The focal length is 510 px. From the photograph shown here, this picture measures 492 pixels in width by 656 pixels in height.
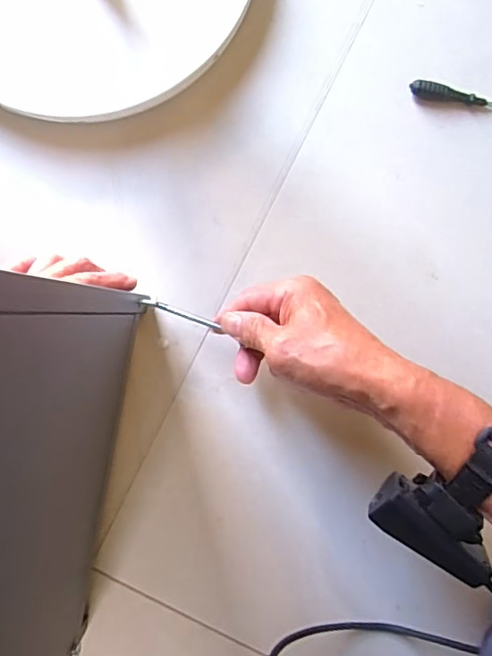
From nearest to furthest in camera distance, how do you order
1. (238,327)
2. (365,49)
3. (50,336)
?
(50,336) → (238,327) → (365,49)

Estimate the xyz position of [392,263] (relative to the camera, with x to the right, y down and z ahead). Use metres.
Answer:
(0.123, -0.054, 0.428)

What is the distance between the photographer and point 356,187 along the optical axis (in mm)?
423

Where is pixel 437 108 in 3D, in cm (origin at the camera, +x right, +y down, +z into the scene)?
(16.2, -18.5, 42.2)

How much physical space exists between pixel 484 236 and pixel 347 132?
0.14 meters

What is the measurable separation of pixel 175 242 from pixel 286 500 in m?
0.23

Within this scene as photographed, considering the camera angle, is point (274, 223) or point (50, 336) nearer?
point (50, 336)

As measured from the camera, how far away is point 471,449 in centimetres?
29.2

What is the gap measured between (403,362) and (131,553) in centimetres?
27.3

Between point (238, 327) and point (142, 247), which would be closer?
point (238, 327)

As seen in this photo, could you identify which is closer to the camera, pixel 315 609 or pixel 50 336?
pixel 50 336

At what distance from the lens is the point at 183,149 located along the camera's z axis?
0.42 m

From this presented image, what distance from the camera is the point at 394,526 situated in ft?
1.03

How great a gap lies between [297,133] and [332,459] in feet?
0.90

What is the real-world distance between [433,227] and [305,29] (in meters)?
0.20

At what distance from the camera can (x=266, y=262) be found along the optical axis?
0.43 meters

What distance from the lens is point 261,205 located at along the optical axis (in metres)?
0.43

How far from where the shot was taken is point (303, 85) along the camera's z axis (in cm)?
42.4

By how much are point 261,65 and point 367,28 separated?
96mm

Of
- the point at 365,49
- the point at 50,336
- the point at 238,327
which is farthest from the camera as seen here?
the point at 365,49

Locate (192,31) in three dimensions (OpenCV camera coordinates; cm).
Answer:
(-4.2, -23.3, 39.3)

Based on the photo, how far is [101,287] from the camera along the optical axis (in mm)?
363

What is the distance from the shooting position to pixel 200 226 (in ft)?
1.41
